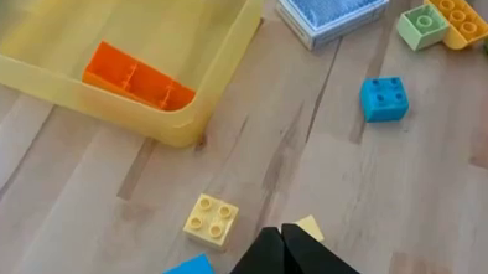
* **the blue block at (384, 99) real width:** 37 millimeters.
* **the small yellow block at (211, 218) grip opening:** 30 millimeters.
* **the blue block at (384, 99) depth estimate:** 332 millimeters.
